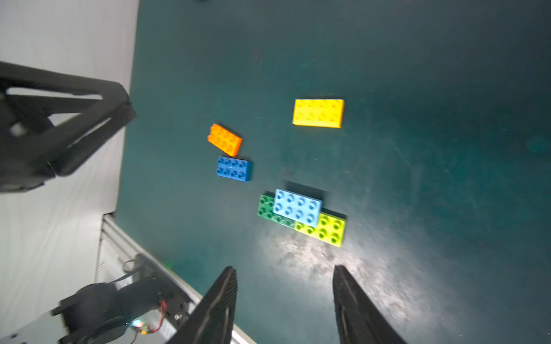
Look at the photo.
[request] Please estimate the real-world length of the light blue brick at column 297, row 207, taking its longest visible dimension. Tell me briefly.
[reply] I make the light blue brick at column 297, row 207 about 0.064 metres.
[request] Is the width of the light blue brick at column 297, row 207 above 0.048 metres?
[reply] No.
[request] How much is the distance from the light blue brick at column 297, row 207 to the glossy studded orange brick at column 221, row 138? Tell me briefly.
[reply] I get 0.179 metres.
